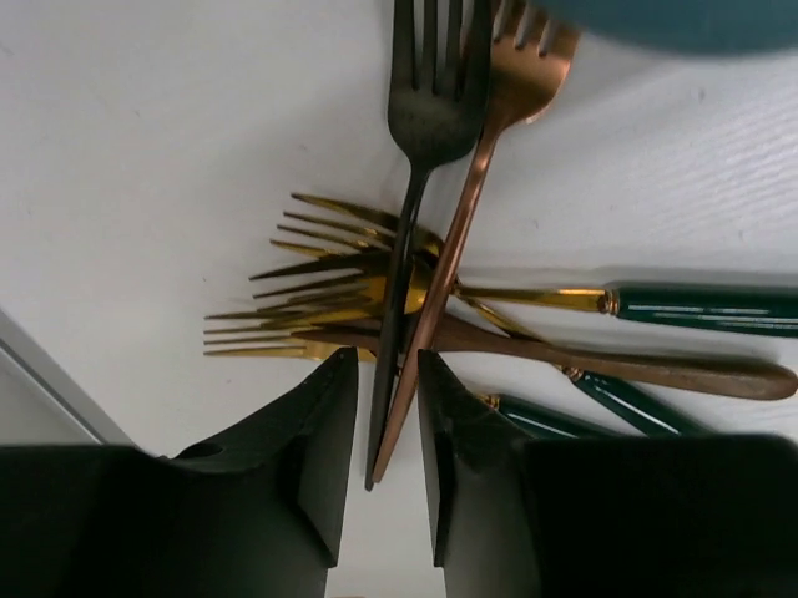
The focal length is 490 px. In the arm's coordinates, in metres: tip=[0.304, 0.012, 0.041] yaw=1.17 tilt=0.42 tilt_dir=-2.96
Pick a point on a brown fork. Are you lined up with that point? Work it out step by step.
Brown fork: pixel (533, 46)
Going straight down, the gripper lands at: (398, 326)
Gap right in the picture ≈ 0.034 m
Gap up in the picture ≈ 0.084 m
Picture right, in the arm's axes = (cos(yaw), sin(yaw)) = (cos(1.17), sin(1.17)) = (0.390, 0.921)
Picture up, in the arm's axes = (-sin(yaw), cos(yaw)) = (-0.921, 0.390)
Move = gap right · picture right + gap up · picture up = 0.034 · (0.390, 0.921) + 0.084 · (-0.921, 0.390) = (-0.064, 0.064) m
Goal = tip + move = (0.304, 0.012) + (-0.064, 0.064) = (0.240, 0.076) m
Length of the move = √((-0.064)² + 0.064²) = 0.091 m
Lined up (within 0.02 m)? 0.091 ≥ 0.02, so no
